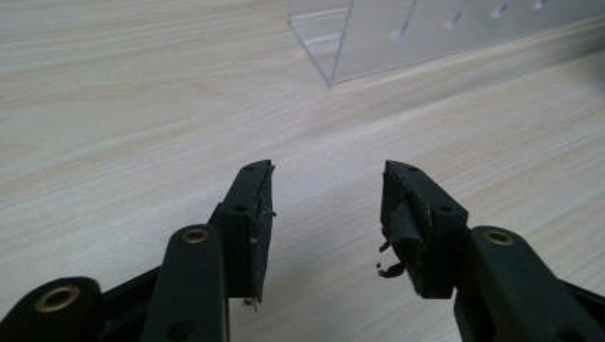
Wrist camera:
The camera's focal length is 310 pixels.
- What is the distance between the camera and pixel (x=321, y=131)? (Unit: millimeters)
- 170 millimeters
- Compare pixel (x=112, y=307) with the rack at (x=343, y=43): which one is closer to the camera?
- pixel (x=112, y=307)
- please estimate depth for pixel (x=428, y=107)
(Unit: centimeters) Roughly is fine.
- 19 centimeters
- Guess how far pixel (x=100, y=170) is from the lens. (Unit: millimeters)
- 143 millimeters
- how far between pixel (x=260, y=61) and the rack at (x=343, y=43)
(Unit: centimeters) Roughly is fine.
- 6 centimeters
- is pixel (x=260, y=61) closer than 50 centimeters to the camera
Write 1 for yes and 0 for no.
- 1
